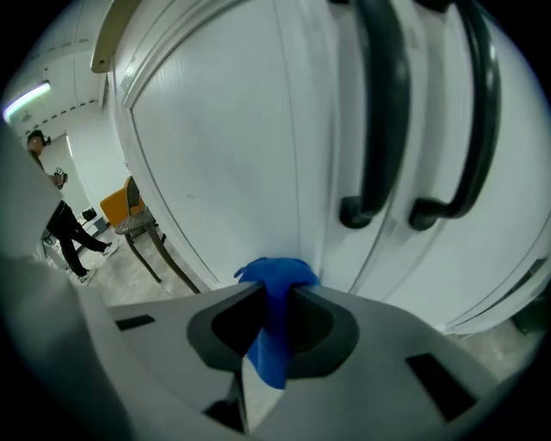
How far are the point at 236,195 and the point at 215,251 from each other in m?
0.114

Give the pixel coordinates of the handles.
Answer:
[384, 128]

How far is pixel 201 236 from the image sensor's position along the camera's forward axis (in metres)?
0.157

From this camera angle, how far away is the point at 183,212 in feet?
0.464

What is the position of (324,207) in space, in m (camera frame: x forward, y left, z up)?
(0.070, -0.026, 0.005)

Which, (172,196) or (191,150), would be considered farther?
(172,196)

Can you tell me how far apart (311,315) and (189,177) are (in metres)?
0.141

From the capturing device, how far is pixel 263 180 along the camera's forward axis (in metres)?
0.076

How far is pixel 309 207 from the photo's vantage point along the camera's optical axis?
0.074m

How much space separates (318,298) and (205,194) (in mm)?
118

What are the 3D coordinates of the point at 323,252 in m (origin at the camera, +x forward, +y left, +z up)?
(0.089, -0.033, -0.027)

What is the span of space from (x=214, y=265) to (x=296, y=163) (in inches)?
8.59

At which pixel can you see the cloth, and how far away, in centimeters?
(276, 281), 9.6 centimeters

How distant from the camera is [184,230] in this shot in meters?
0.174

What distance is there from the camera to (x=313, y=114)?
1.83 inches

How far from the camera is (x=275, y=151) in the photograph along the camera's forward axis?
0.063m

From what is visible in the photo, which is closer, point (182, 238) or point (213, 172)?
point (213, 172)

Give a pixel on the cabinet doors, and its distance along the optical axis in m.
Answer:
[216, 155], 0.078 m

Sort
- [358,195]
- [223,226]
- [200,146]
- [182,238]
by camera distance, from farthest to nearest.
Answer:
[182,238], [223,226], [200,146], [358,195]

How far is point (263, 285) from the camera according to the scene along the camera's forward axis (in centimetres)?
9.4
